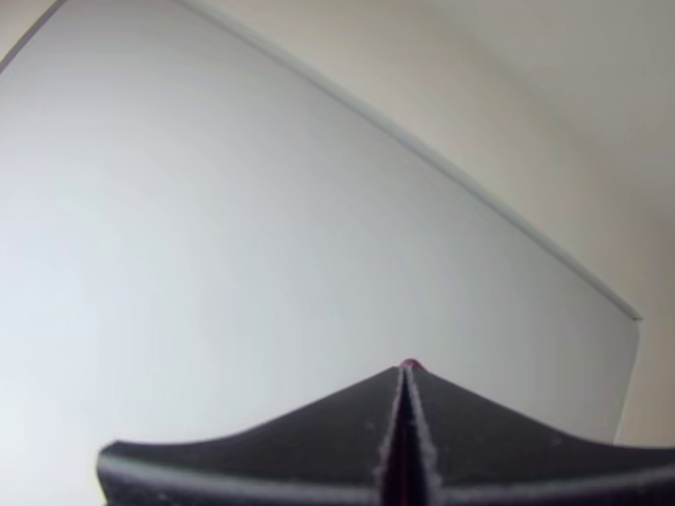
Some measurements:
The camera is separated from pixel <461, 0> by 40.1 inches.
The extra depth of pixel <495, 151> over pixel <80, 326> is 14.8 inches.
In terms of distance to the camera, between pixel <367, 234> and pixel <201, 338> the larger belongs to pixel <367, 234>.
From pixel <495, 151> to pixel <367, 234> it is 17.1 inches.
